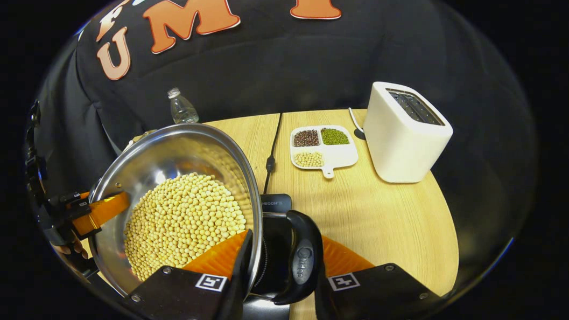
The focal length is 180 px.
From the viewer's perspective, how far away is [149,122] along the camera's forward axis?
0.63 meters

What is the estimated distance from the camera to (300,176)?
13.42 inches

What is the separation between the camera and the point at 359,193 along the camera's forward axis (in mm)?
299

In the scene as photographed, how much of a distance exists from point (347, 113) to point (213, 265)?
1.722 ft

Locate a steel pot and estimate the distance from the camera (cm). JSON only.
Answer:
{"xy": [168, 157], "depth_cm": 20.7}

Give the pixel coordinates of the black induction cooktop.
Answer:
(275,206)

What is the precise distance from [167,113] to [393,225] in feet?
2.78

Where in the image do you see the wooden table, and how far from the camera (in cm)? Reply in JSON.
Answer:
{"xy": [387, 230], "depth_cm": 24.1}

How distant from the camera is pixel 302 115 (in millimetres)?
501

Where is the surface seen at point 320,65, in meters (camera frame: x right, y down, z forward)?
(0.118, -0.337, 0.481)

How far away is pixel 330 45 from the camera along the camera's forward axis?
0.42m

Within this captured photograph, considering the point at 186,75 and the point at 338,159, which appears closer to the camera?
the point at 338,159

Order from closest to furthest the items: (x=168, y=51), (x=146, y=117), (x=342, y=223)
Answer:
1. (x=342, y=223)
2. (x=168, y=51)
3. (x=146, y=117)

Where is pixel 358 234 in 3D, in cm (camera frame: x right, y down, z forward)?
(12.2, 13.2, 24.5)

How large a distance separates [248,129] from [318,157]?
0.725ft

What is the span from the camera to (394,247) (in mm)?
217

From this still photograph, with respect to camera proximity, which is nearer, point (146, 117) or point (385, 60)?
point (385, 60)

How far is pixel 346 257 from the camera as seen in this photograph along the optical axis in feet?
0.28

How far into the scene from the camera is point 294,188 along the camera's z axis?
0.32 m

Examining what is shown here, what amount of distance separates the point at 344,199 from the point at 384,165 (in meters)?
0.10

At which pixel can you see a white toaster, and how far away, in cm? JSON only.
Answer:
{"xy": [406, 130], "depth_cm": 22.4}
